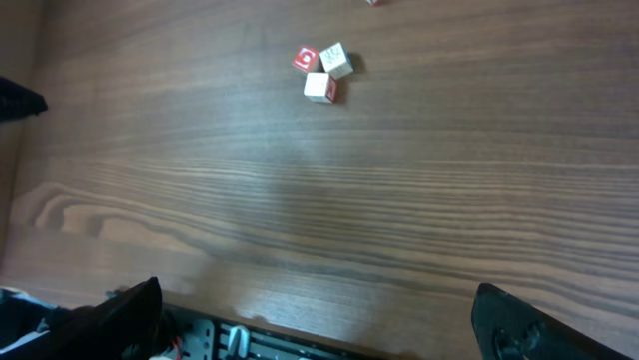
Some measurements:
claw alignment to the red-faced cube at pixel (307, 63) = left: 0.02 meters / up: 0.03 meters
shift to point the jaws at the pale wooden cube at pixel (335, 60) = right: 0.02 meters / up: 0.04 meters
